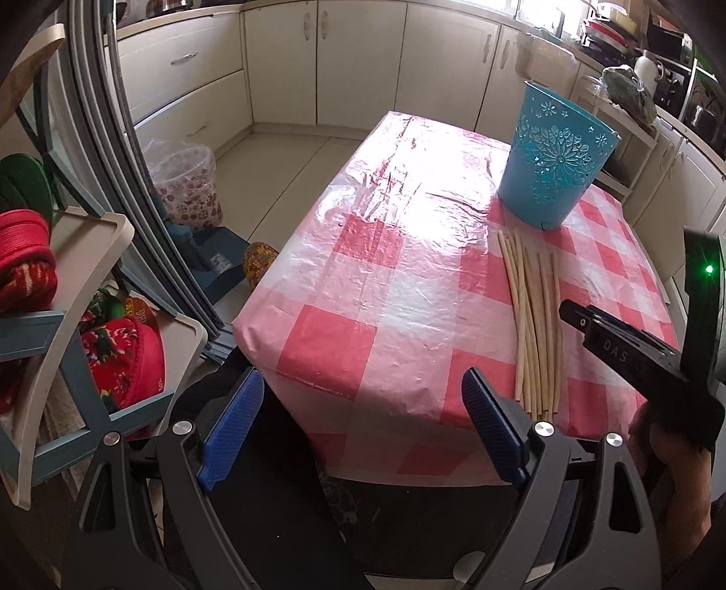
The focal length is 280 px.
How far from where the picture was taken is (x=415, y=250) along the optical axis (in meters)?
0.243

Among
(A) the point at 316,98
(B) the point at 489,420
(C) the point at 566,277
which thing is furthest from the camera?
(A) the point at 316,98

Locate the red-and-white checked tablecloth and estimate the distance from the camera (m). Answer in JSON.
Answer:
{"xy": [385, 272], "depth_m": 0.225}

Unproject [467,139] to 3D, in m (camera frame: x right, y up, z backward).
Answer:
(0.187, 0.273, -0.410)

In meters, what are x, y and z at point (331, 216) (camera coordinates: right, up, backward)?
(-0.028, 0.073, -0.254)

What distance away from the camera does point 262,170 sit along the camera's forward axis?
1070mm

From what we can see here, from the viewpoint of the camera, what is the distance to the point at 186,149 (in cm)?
70.5

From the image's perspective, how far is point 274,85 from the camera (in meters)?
1.023

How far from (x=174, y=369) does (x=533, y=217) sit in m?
0.450

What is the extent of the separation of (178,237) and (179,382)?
0.381m

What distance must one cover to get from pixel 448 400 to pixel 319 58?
134.0 centimetres

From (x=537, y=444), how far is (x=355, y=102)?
4.444 feet

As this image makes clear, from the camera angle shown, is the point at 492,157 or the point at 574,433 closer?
the point at 574,433

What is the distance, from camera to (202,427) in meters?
0.071

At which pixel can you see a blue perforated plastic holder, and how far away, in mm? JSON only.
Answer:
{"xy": [553, 173], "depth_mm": 224}

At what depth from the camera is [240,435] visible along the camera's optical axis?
83 millimetres

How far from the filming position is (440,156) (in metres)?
0.357

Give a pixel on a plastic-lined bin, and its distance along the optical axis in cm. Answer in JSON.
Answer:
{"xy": [186, 180], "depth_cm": 63.1}

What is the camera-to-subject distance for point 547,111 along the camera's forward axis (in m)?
0.184

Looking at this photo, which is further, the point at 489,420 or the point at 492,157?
the point at 492,157
